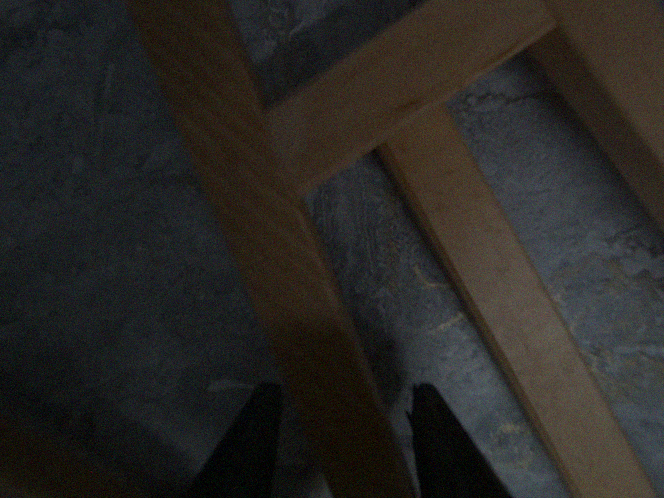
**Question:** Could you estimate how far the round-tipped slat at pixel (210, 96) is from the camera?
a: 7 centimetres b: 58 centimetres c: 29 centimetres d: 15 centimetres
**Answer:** a

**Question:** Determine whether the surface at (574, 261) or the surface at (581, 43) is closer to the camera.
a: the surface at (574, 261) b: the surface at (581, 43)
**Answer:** b

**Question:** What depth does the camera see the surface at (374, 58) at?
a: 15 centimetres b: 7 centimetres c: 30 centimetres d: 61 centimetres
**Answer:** b

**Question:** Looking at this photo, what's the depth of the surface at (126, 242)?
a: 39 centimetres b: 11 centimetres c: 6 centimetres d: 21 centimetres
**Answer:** b

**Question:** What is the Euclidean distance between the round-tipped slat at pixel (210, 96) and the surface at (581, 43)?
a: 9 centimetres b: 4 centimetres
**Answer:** a

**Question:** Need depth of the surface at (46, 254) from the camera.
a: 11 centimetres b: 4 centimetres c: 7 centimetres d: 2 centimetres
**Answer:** a

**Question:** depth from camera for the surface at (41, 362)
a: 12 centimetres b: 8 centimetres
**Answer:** a

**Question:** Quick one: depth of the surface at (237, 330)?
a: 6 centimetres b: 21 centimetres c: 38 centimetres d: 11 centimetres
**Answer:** d

